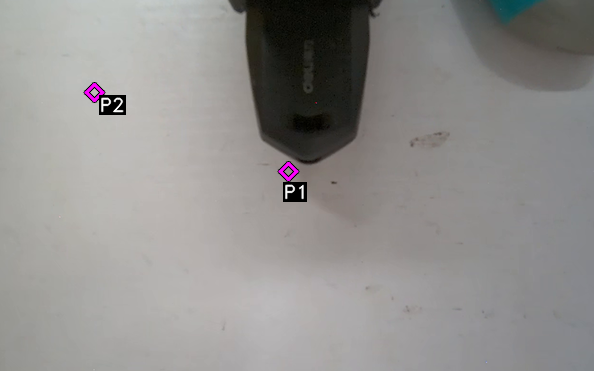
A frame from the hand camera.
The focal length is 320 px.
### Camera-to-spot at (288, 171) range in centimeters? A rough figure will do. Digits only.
11

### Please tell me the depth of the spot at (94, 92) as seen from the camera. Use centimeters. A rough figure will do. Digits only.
11

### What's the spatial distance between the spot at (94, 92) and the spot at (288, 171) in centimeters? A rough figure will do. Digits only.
7

